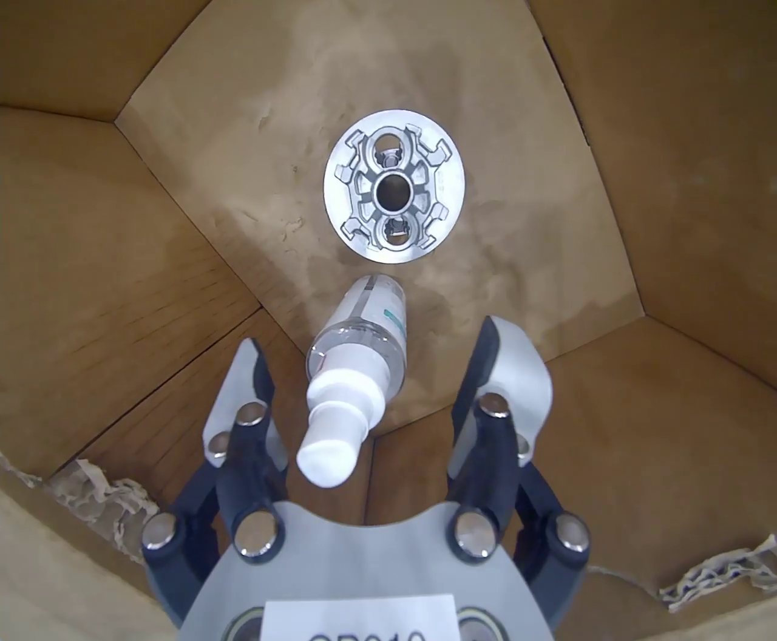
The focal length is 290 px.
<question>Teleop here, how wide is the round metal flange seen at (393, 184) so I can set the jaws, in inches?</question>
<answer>About 3.1 inches.</answer>
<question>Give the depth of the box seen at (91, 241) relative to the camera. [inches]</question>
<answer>About 4.9 inches.</answer>
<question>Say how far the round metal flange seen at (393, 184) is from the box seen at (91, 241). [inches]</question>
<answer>About 5.8 inches.</answer>
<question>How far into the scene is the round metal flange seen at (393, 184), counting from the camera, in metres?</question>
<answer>About 0.158 metres.</answer>
